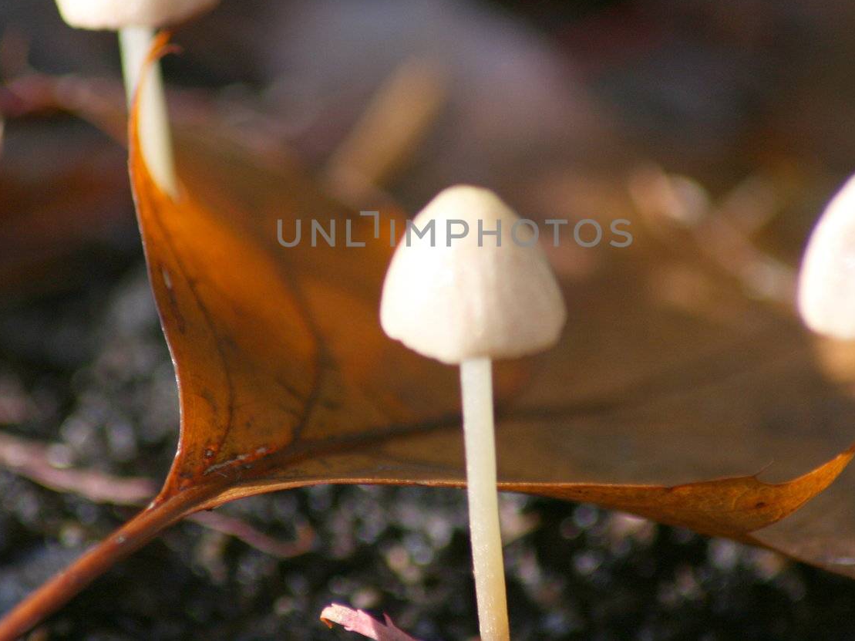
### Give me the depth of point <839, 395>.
~12.5 centimeters

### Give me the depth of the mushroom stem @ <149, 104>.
~11.8 centimeters

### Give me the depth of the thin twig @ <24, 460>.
~12.4 centimeters

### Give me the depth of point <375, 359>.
~11.6 centimeters

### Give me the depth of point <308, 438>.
~10.4 centimeters

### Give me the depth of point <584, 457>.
~11.3 centimeters

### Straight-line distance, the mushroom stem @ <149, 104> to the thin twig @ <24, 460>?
~2.7 centimeters

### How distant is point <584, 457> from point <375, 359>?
~1.5 centimeters

